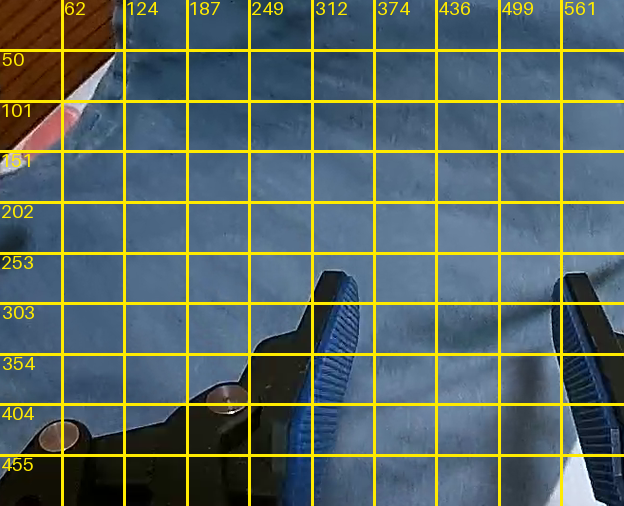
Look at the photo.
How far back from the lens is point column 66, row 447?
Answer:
It's roughly 3.1 inches from the lens.
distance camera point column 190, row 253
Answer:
Its depth is about 7.6 inches.
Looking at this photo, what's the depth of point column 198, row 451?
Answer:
Approximately 3.0 inches.
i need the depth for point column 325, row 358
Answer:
That's 4.0 inches.
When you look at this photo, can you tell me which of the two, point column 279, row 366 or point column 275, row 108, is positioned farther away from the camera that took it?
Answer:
My answer is point column 275, row 108.
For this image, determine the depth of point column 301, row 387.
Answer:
Point column 301, row 387 sits about 3.6 inches away.
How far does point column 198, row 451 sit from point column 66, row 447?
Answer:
About 0.9 inches apart.
